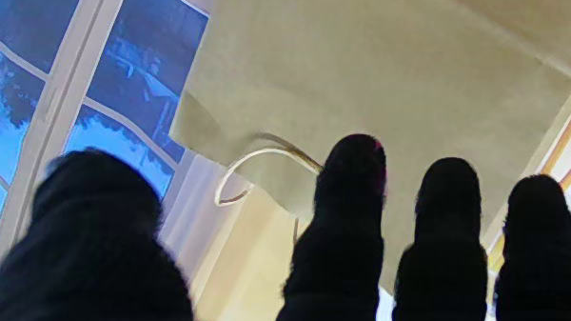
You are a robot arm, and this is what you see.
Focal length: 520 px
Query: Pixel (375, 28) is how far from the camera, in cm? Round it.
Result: 27 cm.
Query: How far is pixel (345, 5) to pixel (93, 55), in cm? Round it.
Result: I'd say 78 cm.
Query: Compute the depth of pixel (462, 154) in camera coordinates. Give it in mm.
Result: About 248 mm.
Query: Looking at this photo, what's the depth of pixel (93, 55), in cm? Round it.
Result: 97 cm.
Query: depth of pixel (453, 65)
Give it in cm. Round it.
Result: 25 cm, roughly.
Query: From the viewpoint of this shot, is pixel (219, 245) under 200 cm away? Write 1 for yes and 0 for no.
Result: 1
